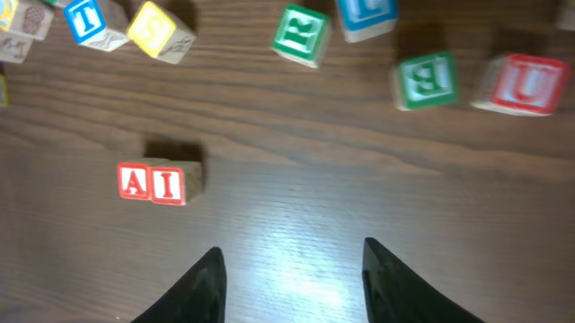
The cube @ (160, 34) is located 8 in from the end effector's fingertips.
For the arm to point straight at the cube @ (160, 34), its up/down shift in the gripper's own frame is 3 in up.
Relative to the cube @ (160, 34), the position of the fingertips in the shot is lower.
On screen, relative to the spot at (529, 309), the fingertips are higher.
